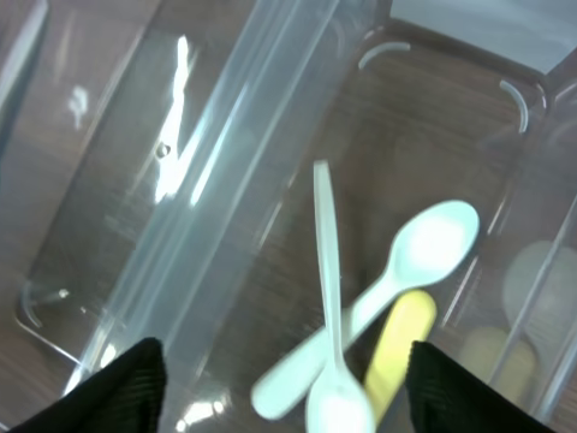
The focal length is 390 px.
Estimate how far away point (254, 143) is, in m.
0.24
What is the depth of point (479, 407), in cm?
6.3
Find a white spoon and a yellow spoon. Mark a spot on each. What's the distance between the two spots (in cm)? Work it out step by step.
White spoon: at (432, 244), depth ≈ 20.5 cm
Yellow spoon: at (414, 312), depth ≈ 20.7 cm
Offset in the image plane ≈ 3.7 cm
Depth offset = 20.7 - 20.5 = 0.2 cm
Total distance = √(offset in the image plane² + depth offset²) = √(3.7² + 0.2²) = 3.7 cm
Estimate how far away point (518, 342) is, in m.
0.21
